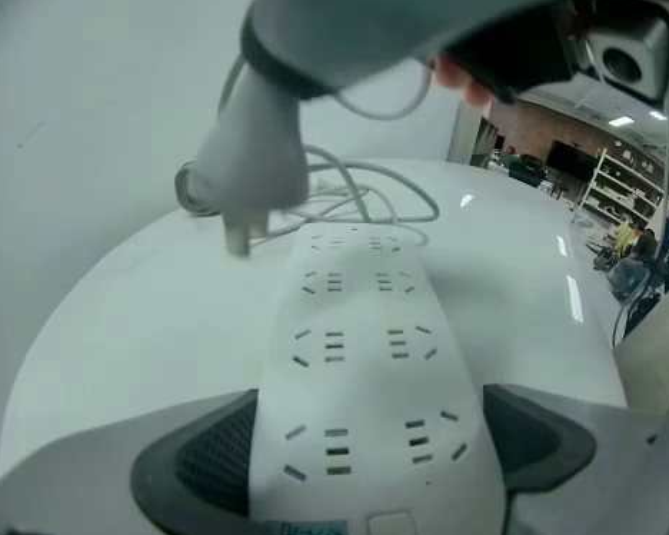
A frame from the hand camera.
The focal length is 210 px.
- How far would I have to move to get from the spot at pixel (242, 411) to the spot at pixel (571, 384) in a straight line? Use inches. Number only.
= 7.6
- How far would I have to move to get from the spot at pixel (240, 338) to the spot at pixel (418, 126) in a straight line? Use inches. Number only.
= 34.8
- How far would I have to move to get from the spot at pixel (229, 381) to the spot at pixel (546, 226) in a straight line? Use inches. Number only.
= 20.1
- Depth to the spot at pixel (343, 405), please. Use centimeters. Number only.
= 8.1
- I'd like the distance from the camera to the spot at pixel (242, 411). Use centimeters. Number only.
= 7.7
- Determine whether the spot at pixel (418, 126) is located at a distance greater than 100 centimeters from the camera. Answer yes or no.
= no
